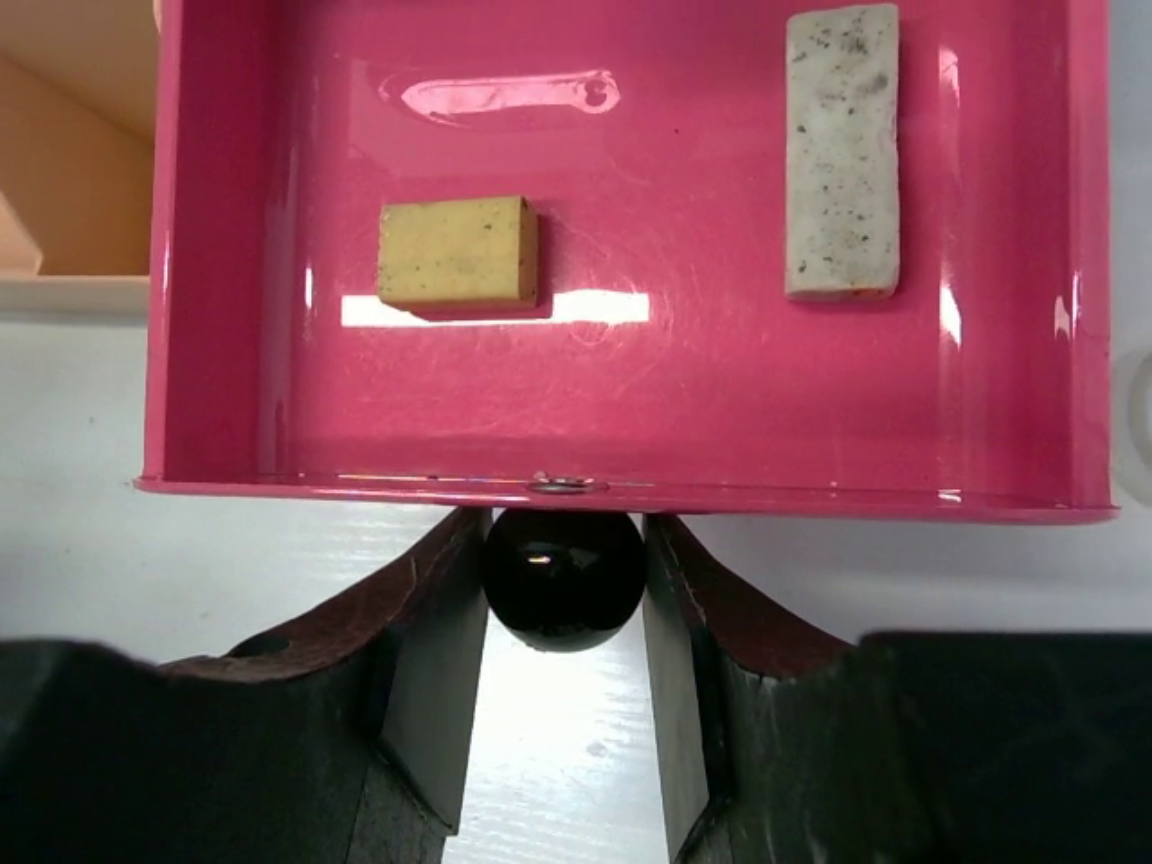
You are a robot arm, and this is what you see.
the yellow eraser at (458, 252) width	2.2 centimetres
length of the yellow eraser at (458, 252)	3.4 centimetres
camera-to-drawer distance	15.2 centimetres
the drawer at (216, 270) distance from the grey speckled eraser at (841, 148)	13.2 centimetres
